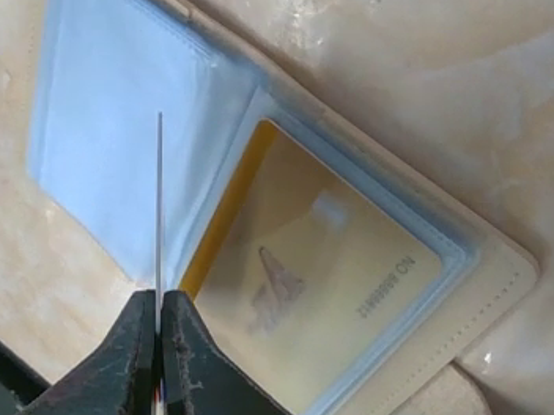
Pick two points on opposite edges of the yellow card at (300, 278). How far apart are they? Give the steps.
Actual size ≈ 5.4 cm
Edge pixels: (217, 208), (372, 340)
Apparent size = √((372 - 217)² + (340 - 208)²) = 204 px
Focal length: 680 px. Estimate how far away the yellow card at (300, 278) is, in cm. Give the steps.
Distance = focal length · actual size / apparent size = 680 · 5.4 / 204 = 18.0 cm
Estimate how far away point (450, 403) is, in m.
0.176
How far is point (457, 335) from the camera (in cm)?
16.5
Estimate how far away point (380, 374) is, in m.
0.187
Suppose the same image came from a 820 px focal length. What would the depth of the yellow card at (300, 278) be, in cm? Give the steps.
Distance = focal length · actual size / apparent size = 820 · 5.4 / 204 = 21.7 cm
